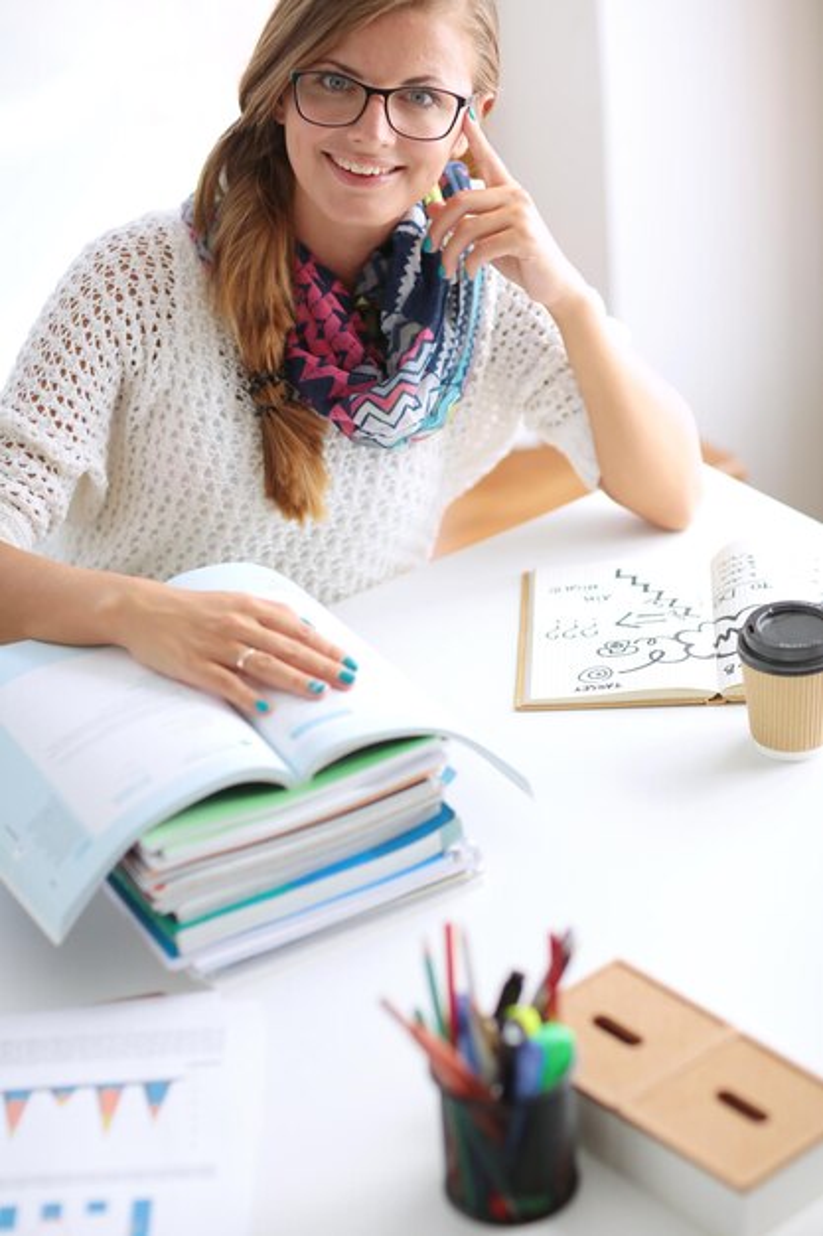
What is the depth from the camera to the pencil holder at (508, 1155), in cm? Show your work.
Edge pixels: (504, 1102), (505, 1225)
Real size across the line of sight ≈ 6.4 cm
Apparent size = √((505 − 504)² + (1225 − 1102)²) = 123 px
Focal length ≈ 2530 px
Distance from the camera = focal length × real size ÷ apparent size = 2530 × 6.4 ÷ 123 = 131.6 cm
